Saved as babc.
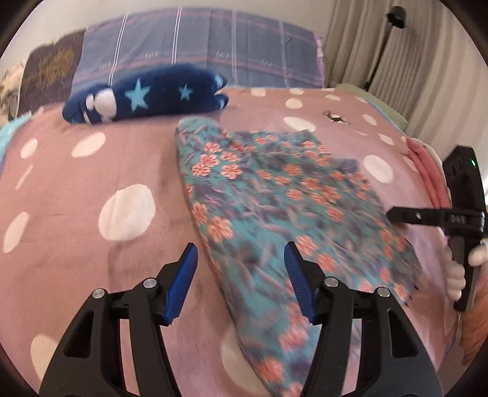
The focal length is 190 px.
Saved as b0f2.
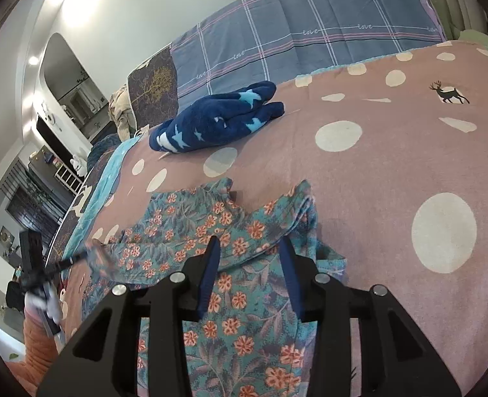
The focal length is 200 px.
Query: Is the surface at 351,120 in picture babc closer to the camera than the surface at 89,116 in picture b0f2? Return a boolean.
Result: True
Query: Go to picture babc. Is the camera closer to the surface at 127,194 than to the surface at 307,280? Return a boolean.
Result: False
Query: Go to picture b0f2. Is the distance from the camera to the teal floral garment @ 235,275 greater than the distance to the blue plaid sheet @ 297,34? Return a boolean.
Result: False
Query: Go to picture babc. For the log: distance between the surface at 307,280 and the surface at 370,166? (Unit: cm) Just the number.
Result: 30.8
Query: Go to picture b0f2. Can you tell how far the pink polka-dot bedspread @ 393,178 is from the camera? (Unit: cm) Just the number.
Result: 15.5
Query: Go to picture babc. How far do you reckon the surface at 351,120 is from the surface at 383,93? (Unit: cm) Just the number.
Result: 68.6
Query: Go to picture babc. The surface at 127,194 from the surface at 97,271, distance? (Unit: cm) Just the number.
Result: 8.5
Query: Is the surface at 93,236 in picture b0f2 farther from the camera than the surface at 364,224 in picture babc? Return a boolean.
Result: True
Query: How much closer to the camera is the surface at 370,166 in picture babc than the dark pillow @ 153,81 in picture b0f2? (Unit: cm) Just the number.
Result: 73.9
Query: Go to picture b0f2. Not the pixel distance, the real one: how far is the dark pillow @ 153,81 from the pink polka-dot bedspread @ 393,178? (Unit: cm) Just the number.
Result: 135.7
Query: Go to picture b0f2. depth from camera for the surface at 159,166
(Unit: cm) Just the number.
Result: 50.0
